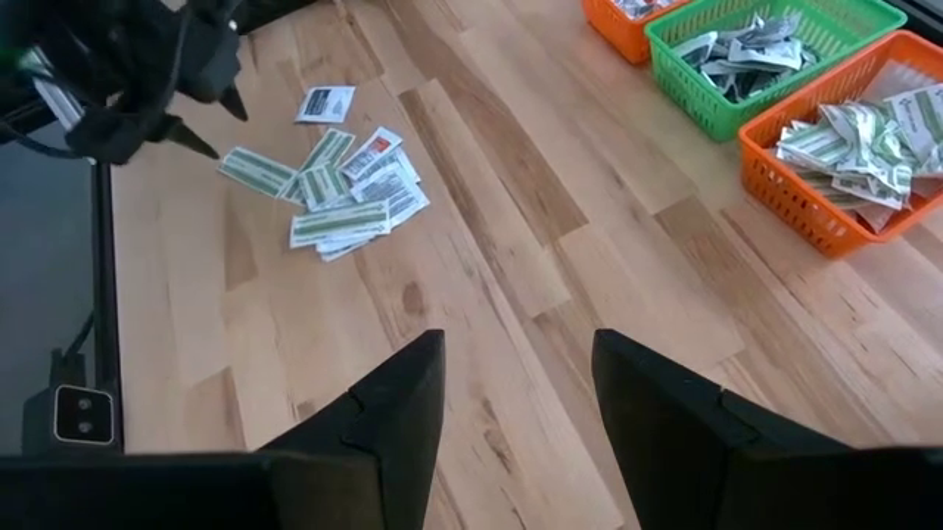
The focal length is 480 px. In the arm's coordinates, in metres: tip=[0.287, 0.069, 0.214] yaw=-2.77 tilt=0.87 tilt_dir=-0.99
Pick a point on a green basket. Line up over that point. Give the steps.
Green basket: pixel (843, 24)
Spot straight below the gripper: (578, 455)
Offset right in the picture ≈ 0.241 m
Offset up in the picture ≈ 0.316 m
Picture right, in the arm's axes = (cos(yaw), sin(yaw)) = (cos(-2.77), sin(-2.77)) = (-0.932, -0.363)
Picture up, in the arm's axes = (-sin(yaw), cos(yaw)) = (0.363, -0.932)
Move = offset right · picture right + offset up · picture up = 0.241 · (-0.932, -0.363) + 0.316 · (0.363, -0.932) = (-0.110, -0.382) m
New position = tip + move = (0.287, 0.069) + (-0.110, -0.382) = (0.177, -0.313) m
Length of the move = √((-0.110)² + (-0.382)²) = 0.398 m
Lined up to begin with (within 0.02 m)? 0.398 ≥ 0.02, so no
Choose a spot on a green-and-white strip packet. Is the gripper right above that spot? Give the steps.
Green-and-white strip packet: pixel (361, 220)
Spot straight below the gripper: (578, 455)
Offset right in the picture ≈ -0.166 m
Offset up in the picture ≈ 0.193 m
Picture right, in the arm's axes = (cos(yaw), sin(yaw)) = (cos(-2.77), sin(-2.77)) = (-0.932, -0.363)
Picture up, in the arm's axes = (-sin(yaw), cos(yaw)) = (0.363, -0.932)
Move = offset right · picture right + offset up · picture up = -0.166 · (-0.932, -0.363) + 0.193 · (0.363, -0.932) = (0.225, -0.120) m
New position = tip + move = (0.287, 0.069) + (0.225, -0.120) = (0.512, -0.051) m
Length of the move = √(0.225² + (-0.120)²) = 0.255 m
Lined up (within 0.02 m)? 0.255 ≥ 0.02, so no
